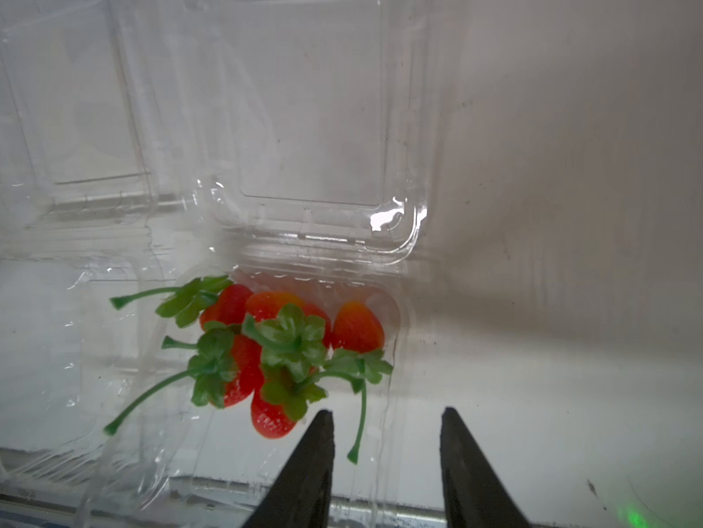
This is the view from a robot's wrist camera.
Q1. Along the viewing direction, how far away is the green stem @ <361, 425>?
A1. 6.1 in

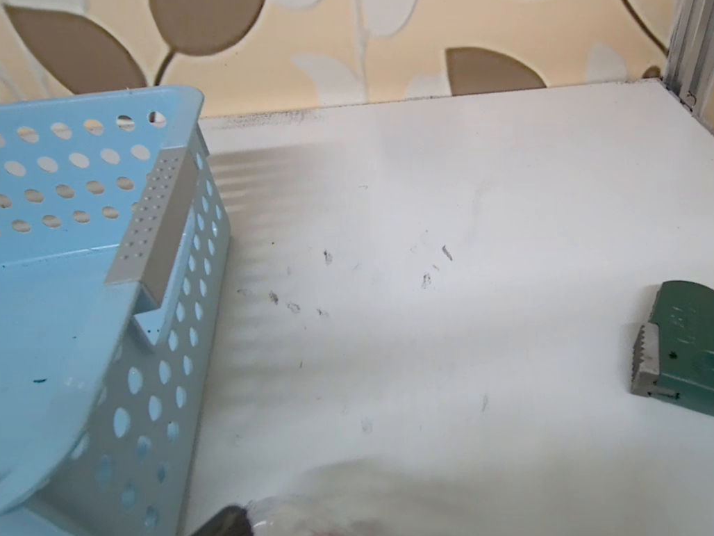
Q2. Along the viewing direction, how far away is the light blue perforated basket @ <148, 365>?
A2. 7.4 in

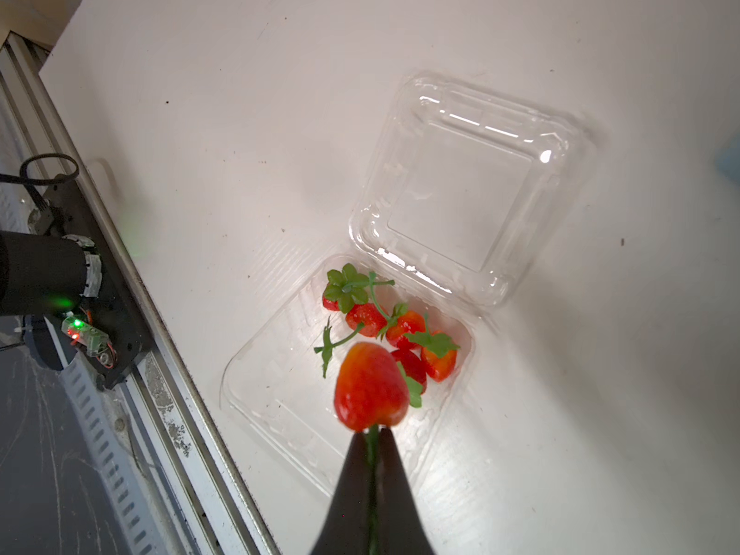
Q3. Along the viewing direction, how far away is pixel <112, 92>?
A3. 11.8 in

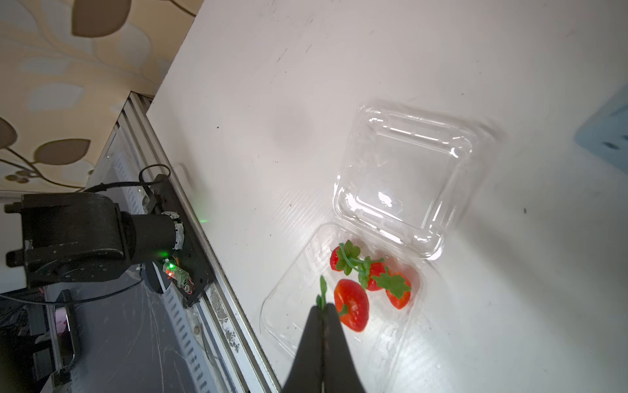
Q4. Along the viewing direction, how far away is the open clamshell @ <402, 176>?
A4. 8.0 in

